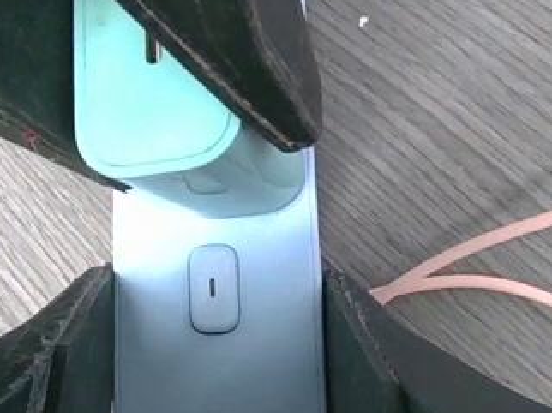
[INFO] distance from camera to point (127, 239) (mm): 138
[INFO] distance camera to point (492, 228) (mm): 164
[INFO] extra depth of point (480, 155) over point (52, 317) (mm): 58
